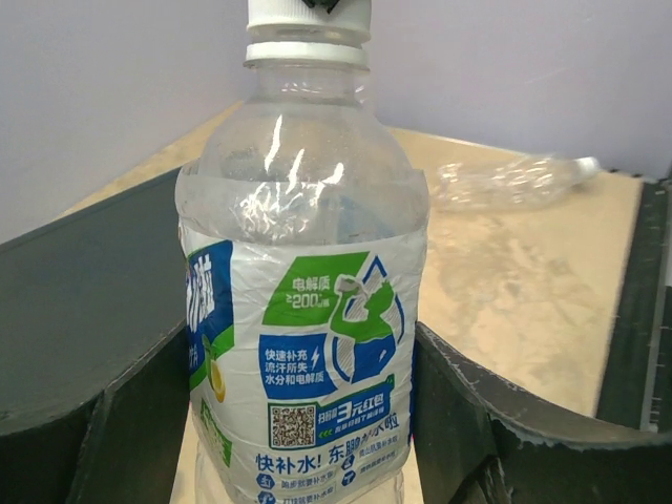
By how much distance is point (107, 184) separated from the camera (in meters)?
0.70

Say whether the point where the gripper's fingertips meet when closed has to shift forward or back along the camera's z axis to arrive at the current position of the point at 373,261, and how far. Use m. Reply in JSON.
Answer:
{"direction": "back", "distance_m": 0.038}

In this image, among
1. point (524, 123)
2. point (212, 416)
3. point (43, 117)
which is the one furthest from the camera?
point (524, 123)

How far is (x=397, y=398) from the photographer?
0.12 metres

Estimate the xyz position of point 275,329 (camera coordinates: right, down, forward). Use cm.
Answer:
(-1.4, 1.8, 10.5)

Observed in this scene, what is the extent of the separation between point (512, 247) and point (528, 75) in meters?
0.30

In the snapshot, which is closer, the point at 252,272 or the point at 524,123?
the point at 252,272

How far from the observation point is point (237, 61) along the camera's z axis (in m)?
0.87

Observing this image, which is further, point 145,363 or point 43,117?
point 43,117

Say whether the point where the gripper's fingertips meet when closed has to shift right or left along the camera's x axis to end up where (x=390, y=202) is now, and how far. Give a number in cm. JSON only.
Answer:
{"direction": "right", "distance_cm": 2.5}

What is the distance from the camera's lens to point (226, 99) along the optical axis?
34.37 inches

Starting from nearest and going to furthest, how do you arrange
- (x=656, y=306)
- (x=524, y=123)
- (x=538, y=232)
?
(x=656, y=306)
(x=538, y=232)
(x=524, y=123)

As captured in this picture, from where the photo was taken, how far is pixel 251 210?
104 mm

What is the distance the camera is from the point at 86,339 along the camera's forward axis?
416 millimetres

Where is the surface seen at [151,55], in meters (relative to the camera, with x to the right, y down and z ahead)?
(-0.292, -0.311, 0.705)

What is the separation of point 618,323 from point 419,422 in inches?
16.15

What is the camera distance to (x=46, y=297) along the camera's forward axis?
0.46 m

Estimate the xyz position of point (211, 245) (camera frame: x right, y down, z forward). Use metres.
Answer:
(-0.030, -0.002, 0.107)

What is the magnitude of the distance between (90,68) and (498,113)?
614mm

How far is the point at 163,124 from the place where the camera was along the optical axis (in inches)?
30.10

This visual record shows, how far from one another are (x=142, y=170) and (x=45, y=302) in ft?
1.08

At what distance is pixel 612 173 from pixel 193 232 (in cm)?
67.2

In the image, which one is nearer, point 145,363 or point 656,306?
point 145,363

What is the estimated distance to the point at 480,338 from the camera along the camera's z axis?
1.453ft

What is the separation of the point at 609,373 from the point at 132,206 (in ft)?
1.83

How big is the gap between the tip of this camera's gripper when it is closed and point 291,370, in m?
0.05

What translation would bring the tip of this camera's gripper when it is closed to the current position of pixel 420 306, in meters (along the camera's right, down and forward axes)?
(0.099, 0.032, 0.330)
